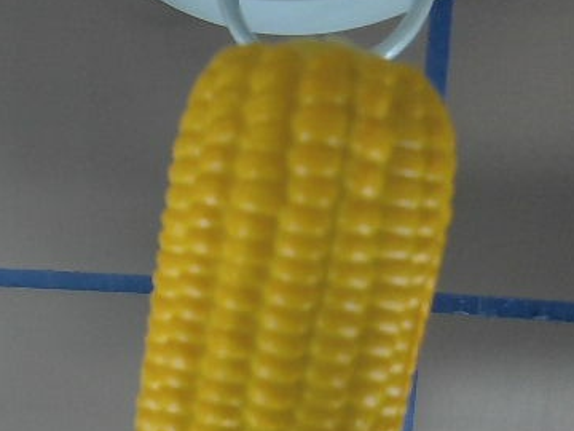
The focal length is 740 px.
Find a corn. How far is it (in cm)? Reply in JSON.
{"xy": [308, 211], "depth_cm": 11.8}
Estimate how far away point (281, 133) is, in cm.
11.8
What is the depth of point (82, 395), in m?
0.408
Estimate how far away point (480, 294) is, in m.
0.362
